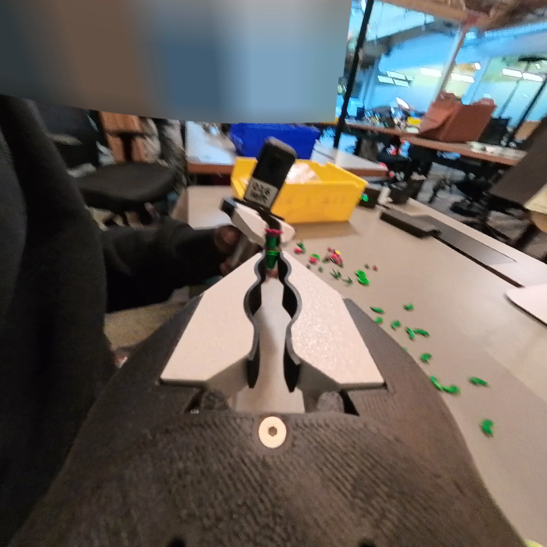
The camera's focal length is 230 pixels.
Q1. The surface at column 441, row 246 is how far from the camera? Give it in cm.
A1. 54.3

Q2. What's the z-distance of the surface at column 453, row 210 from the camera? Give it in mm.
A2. 2630

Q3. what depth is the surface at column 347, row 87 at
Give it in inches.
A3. 56.4

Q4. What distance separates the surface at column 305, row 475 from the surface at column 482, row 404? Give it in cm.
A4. 31.5

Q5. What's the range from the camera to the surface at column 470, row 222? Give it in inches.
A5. 82.1

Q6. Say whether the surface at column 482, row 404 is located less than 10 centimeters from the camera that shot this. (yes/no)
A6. no

